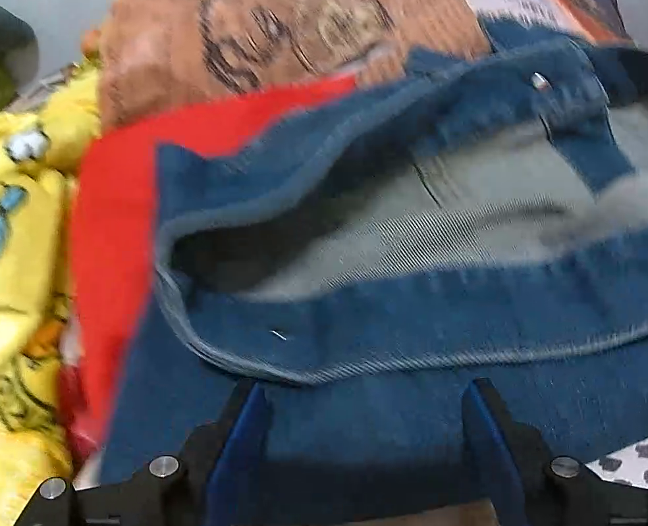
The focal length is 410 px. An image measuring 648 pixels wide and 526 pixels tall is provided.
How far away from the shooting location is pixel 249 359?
13.8cm

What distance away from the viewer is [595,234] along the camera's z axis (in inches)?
6.28

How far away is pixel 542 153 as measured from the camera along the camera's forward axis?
0.181 metres

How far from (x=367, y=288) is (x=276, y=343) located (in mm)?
43

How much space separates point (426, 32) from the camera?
0.359 meters

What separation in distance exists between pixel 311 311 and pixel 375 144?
0.079 meters

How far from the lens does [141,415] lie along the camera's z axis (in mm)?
131

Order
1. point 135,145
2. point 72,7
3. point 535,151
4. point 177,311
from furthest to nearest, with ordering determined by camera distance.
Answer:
point 72,7, point 135,145, point 535,151, point 177,311

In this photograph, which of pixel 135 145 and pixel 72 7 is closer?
pixel 135 145

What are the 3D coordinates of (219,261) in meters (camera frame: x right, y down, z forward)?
(-0.044, -0.001, 0.165)

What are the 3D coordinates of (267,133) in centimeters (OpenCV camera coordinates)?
(-3.9, -8.7, 26.1)

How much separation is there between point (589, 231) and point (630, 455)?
10.5 cm

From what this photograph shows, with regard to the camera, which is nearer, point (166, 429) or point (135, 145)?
point (166, 429)

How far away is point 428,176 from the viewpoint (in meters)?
0.182

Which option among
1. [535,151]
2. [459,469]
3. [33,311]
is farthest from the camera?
[33,311]

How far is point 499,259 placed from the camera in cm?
16.3

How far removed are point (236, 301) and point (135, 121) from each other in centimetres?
27.7

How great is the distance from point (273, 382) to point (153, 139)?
0.218 m

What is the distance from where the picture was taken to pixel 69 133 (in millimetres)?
296

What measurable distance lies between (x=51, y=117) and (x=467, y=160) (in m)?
0.351

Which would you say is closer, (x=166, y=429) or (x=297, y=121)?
(x=166, y=429)

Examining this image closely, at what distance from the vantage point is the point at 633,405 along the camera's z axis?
0.374 ft

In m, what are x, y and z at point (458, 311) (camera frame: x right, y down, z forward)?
(0.051, 0.018, 0.148)
